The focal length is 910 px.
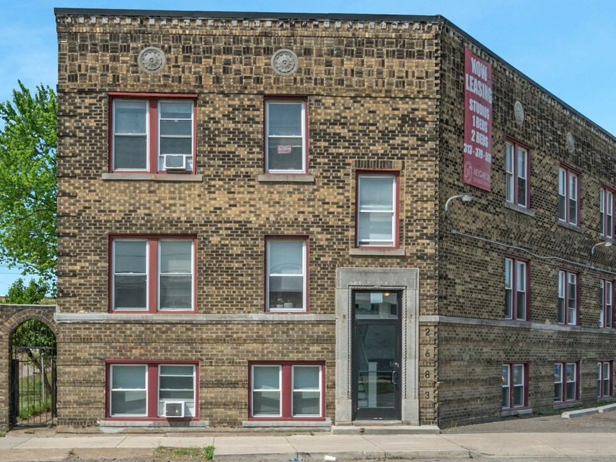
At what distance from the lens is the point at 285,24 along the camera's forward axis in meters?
19.9

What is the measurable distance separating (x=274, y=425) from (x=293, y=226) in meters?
4.27

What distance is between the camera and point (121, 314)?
19.4 meters

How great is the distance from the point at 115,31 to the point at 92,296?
5714 mm

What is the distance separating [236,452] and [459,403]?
6.63 metres

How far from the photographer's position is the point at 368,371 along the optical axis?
20.0 metres

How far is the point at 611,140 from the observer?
3027 centimetres

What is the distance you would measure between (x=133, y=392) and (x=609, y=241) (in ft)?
57.4

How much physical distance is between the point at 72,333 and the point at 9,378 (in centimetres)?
173

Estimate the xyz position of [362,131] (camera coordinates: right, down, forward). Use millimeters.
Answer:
(1196, -2200, 20106)

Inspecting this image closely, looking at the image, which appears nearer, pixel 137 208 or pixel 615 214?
pixel 137 208

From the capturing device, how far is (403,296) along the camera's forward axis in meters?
20.0

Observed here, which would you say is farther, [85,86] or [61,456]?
[85,86]

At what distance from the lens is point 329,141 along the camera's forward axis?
65.6 ft

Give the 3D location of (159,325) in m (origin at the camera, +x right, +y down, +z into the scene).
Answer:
(-3.17, 2.01, 19.48)

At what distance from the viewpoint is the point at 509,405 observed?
23.4m

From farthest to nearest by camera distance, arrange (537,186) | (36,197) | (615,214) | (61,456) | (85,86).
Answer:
1. (36,197)
2. (615,214)
3. (537,186)
4. (85,86)
5. (61,456)

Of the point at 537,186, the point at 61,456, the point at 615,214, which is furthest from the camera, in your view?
the point at 615,214

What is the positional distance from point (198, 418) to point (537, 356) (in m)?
10.1

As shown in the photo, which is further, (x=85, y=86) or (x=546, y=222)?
(x=546, y=222)

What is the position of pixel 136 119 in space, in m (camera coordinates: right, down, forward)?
(-3.72, -2.43, 19.84)

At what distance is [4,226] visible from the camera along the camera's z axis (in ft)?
126

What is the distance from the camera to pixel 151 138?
19.7 m
